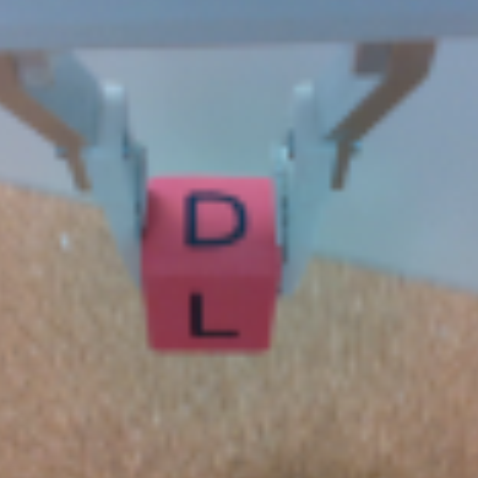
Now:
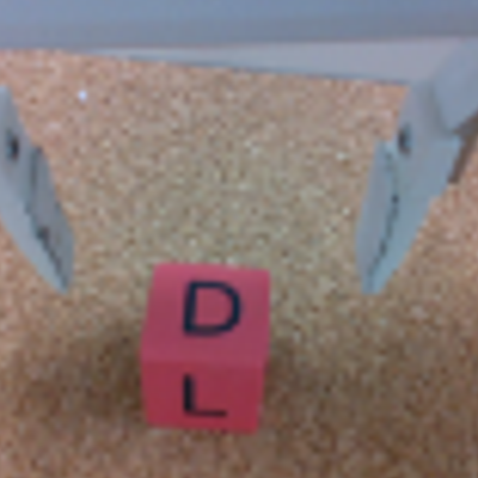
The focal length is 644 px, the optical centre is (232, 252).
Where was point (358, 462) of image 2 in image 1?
out of view
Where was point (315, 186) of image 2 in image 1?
hidden
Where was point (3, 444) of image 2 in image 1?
out of view
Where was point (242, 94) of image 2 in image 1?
hidden
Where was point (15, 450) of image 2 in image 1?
out of view
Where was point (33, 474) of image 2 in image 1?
out of view
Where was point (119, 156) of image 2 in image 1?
[81, 301]
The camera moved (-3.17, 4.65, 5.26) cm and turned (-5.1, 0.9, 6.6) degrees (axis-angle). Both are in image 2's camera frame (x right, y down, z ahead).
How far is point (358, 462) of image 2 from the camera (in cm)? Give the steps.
In image 1: out of view, so can't triangulate
Estimated depth: about 18.6 cm
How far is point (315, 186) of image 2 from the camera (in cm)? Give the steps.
In image 1: hidden, so can't triangulate
Estimated depth: about 26.8 cm
